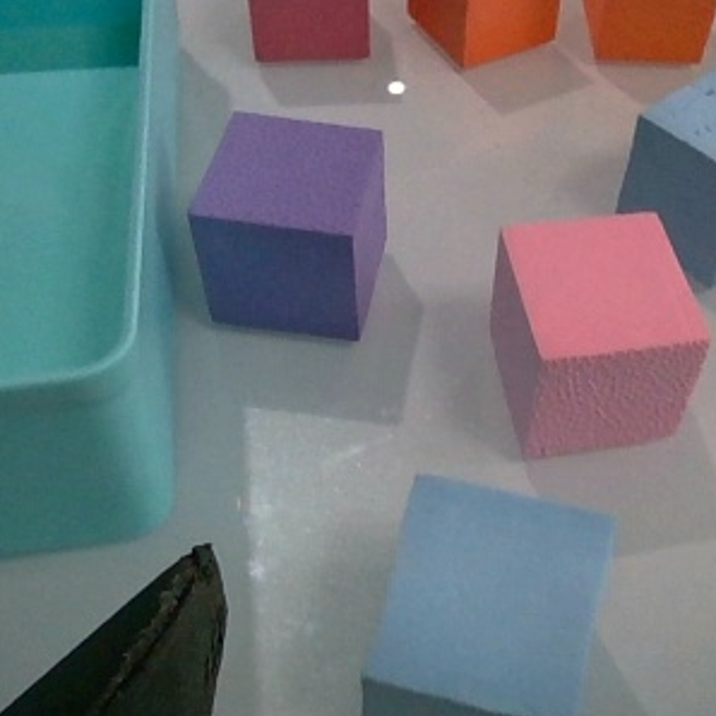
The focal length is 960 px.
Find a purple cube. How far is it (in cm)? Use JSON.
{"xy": [287, 215], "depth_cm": 33.3}
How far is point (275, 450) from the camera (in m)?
0.348
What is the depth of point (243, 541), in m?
0.324
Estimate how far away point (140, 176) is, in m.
0.279
